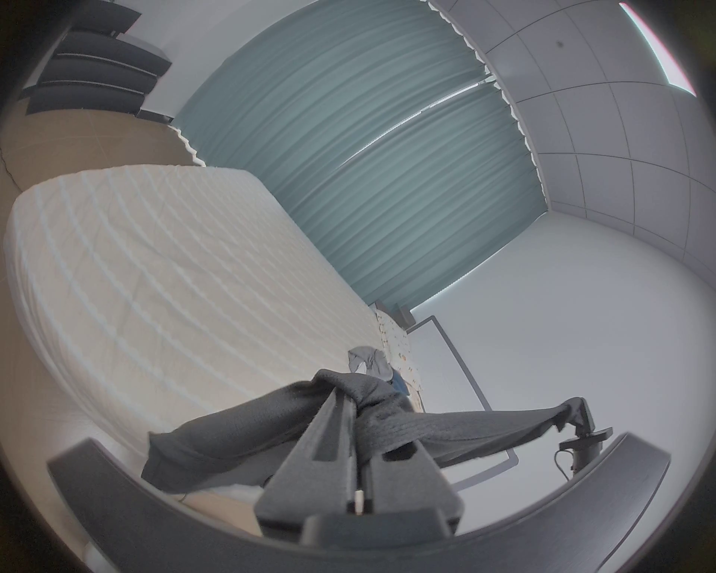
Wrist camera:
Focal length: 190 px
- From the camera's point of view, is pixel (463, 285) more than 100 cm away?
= yes
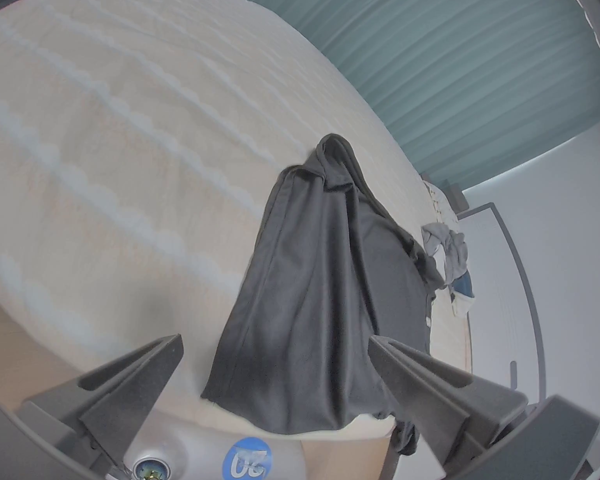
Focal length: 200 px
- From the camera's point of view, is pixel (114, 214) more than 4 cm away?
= yes
